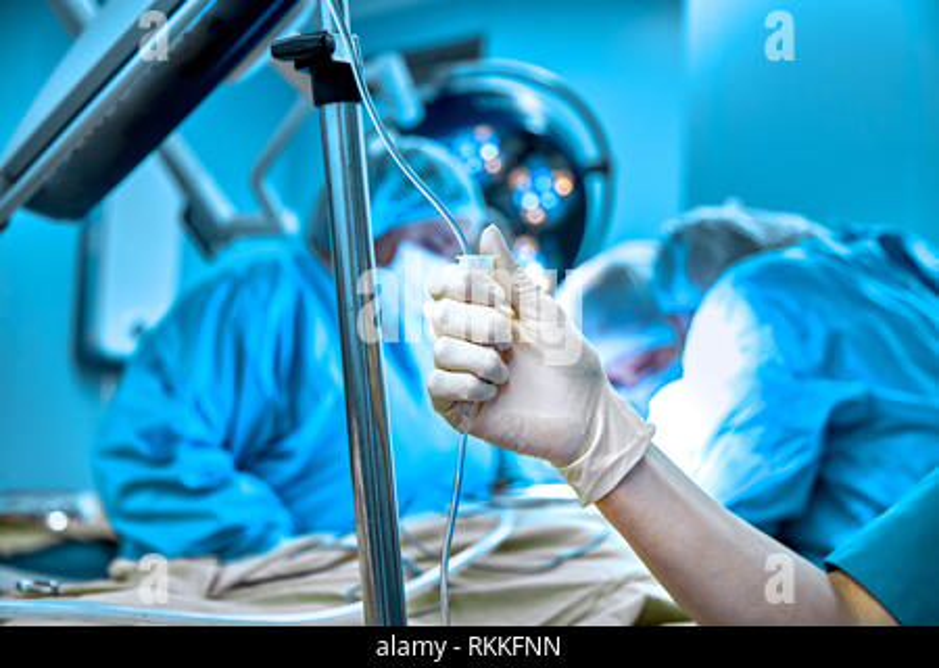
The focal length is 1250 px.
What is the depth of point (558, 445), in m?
0.95
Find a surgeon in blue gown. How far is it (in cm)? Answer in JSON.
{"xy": [280, 401], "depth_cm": 162.0}
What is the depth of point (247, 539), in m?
1.45
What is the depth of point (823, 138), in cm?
161.2
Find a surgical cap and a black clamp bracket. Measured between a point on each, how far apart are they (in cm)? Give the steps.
Surgical cap: pixel (716, 247), depth ≈ 159.3 cm
Black clamp bracket: pixel (320, 65), depth ≈ 88.1 cm
Gap across the image ≈ 42.7 cm
Depth gap = 159.3 − 88.1 = 71.2 cm
Straight-line distance = √(gap across the image² + depth gap²) = √(42.7² + 71.2²) = 83.0 cm
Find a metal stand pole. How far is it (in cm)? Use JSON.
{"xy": [355, 312], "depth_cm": 87.6}
